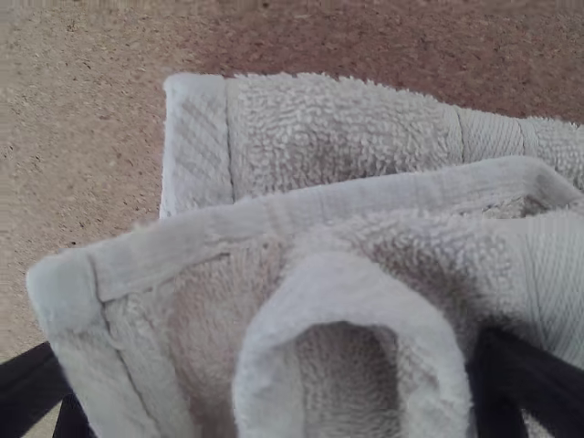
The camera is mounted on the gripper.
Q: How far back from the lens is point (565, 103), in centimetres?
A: about 11.9 centimetres
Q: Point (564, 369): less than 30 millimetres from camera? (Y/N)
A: N
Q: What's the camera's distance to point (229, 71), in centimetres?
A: about 12.0 centimetres
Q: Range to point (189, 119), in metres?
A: about 0.102 metres
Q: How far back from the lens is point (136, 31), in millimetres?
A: about 116 millimetres
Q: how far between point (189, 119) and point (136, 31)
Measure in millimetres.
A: about 38 millimetres
